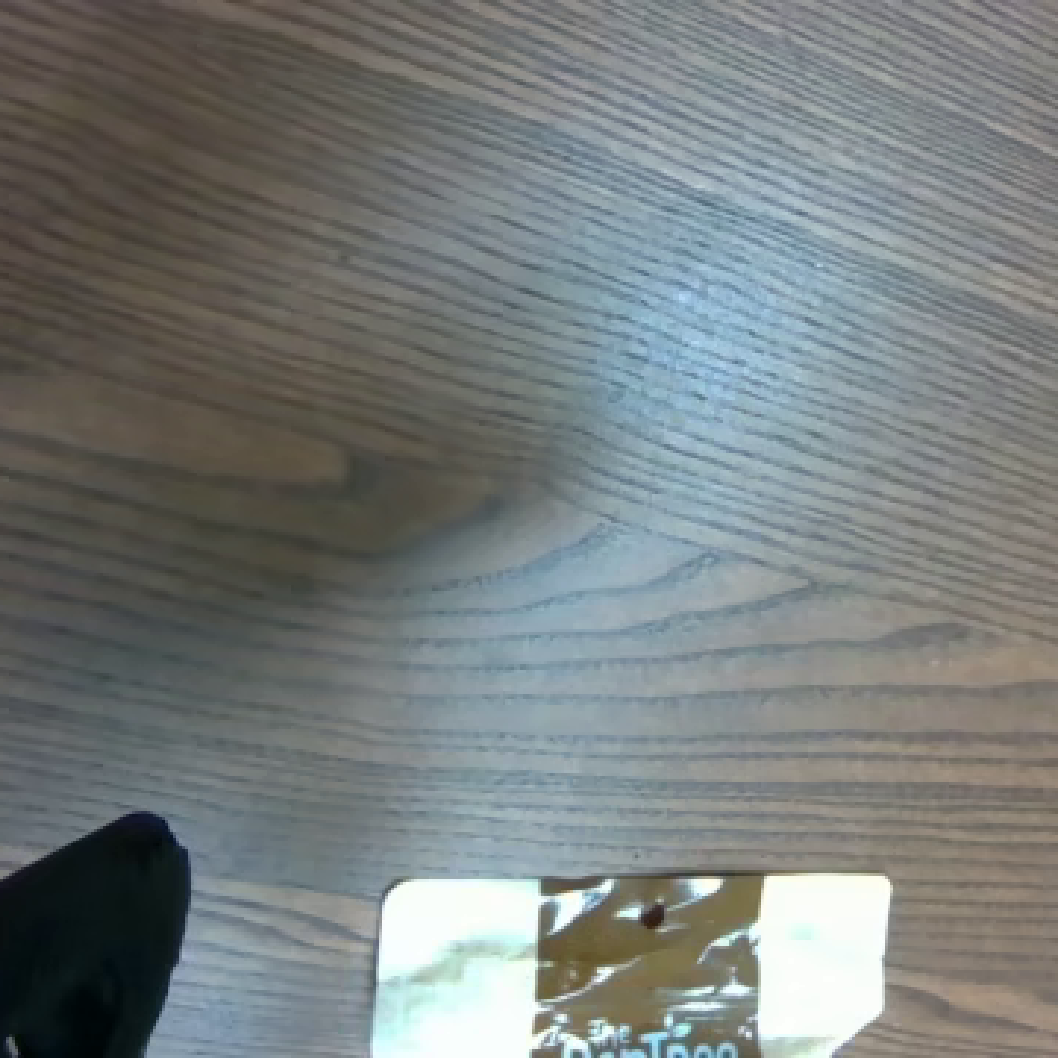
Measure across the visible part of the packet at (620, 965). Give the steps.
Physical size: about 16.0 cm
Endpoints: (380, 965), (880, 965)
Apparent size = 880 - 380 = 500 px
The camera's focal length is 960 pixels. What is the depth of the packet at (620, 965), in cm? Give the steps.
Distance = focal length * physical size / apparent size = 960 * 16.0 / 500 = 30.7 cm
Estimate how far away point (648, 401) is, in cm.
25.5
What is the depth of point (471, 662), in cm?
26.0
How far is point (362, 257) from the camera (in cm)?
23.0
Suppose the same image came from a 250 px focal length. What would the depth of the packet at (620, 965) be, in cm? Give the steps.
Distance = focal length * physical size / apparent size = 250 * 16.0 / 500 = 8.0 cm
